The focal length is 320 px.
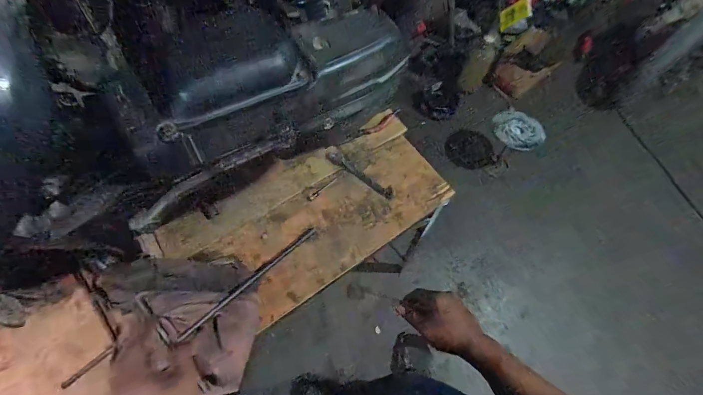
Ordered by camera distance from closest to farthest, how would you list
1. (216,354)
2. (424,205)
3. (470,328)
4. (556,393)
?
(556,393) → (470,328) → (216,354) → (424,205)

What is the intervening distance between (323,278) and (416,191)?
0.254 m

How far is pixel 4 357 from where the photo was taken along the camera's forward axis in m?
0.532

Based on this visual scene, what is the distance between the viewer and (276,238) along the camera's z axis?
24.78 inches

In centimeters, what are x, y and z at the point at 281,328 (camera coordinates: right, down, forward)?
(-11.9, 22.5, 55.2)

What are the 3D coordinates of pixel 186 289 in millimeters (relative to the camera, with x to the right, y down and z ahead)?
(-285, 159, 559)

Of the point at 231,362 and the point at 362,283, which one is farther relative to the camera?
the point at 362,283

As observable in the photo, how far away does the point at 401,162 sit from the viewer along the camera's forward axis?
70.0 cm

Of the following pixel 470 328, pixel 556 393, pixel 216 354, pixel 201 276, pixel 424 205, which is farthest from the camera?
pixel 424 205

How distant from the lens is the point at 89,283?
570 mm

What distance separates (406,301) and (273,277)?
0.243 meters

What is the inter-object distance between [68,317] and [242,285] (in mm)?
301

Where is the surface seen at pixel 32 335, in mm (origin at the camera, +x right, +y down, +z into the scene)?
(-538, 233, 544)

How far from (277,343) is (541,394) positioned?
1.256 ft

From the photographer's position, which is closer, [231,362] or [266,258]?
[231,362]

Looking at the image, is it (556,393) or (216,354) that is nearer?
(556,393)

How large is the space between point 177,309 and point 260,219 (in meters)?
0.208

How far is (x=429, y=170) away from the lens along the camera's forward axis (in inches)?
27.26

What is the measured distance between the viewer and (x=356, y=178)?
684 millimetres

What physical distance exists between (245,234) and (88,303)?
288 mm

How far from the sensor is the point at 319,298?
575 millimetres

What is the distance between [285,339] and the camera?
0.544m

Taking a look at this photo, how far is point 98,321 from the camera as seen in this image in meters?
0.557
